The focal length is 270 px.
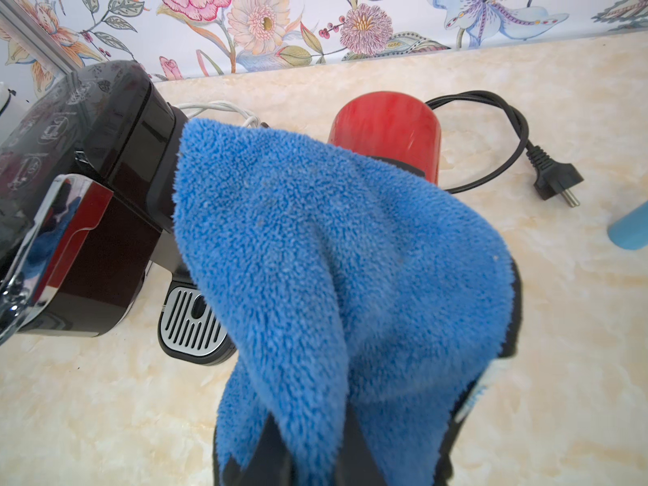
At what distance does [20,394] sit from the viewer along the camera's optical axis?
36.4 centimetres

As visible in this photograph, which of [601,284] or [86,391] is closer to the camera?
[601,284]

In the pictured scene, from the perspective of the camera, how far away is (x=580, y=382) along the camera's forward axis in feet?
0.852

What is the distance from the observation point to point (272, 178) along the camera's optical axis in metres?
0.081

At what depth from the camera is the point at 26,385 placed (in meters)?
0.368

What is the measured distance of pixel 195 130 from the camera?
0.288 feet

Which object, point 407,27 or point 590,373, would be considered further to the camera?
point 407,27

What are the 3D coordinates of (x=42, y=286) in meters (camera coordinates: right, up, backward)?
(-0.156, -0.023, -0.142)

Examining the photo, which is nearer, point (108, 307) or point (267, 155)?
point (267, 155)

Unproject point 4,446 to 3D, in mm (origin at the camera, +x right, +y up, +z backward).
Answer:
(-417, -248, -340)

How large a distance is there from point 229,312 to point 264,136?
5.3 centimetres

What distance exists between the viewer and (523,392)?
264 millimetres

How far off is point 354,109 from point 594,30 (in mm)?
514

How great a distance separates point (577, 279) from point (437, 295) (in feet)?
0.981

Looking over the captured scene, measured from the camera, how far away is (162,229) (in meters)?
0.214

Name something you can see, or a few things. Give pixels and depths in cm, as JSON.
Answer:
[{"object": "glossy red coffee machine", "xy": [383, 121], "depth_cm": 16.4}]

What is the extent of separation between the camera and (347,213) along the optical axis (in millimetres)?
80
